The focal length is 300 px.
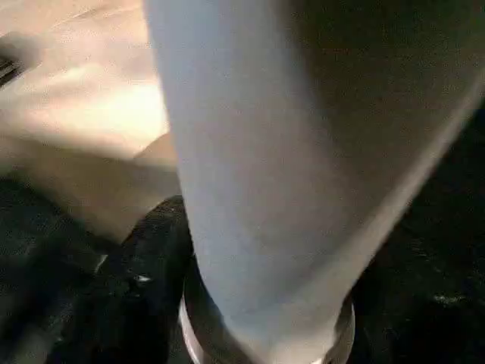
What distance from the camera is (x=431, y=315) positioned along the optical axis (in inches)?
2.42

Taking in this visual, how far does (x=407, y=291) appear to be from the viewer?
6.6cm

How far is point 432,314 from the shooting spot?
0.201 feet

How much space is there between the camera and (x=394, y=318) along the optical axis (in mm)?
67

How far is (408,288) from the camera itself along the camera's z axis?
0.219ft
